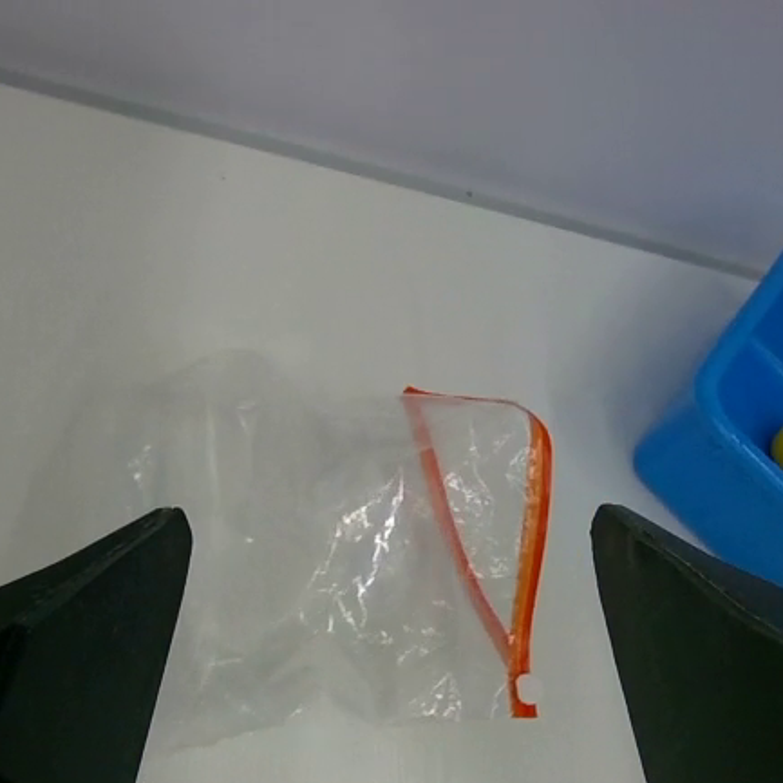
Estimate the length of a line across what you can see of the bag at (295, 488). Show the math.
Actual span ≈ 23.0 cm
Opposite edges: (284, 371), (317, 702)
Span in pixels = √((317 − 284)² + (702 − 371)²) = 333 px
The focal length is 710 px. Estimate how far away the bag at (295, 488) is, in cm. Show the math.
Distance = focal length × actual span ÷ span in pixels = 710 × 23.0 ÷ 333 = 49.0 cm
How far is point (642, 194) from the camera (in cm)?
69.7
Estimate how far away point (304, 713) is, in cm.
42.8
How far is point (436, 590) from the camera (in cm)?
48.8
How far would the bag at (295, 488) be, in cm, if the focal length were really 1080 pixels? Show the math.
Distance = focal length × actual span ÷ span in pixels = 1080 × 23.0 ÷ 333 = 74.6 cm
